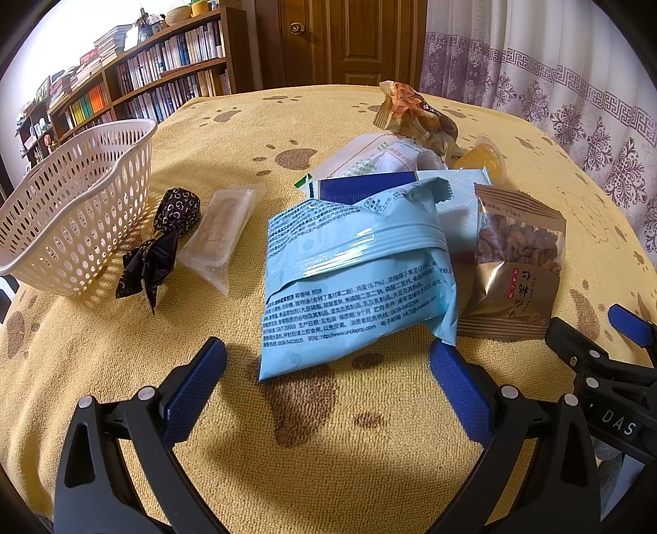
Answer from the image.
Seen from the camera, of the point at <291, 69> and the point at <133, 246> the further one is the point at <291, 69>.
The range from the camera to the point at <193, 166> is 21 centimeters.
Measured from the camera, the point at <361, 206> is 9 centimeters away.
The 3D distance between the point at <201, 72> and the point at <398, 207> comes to 132 centimeters.
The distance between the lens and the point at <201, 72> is 81 centimeters.
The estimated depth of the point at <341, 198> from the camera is 14 centimeters.
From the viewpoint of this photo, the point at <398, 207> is 8 centimeters away.
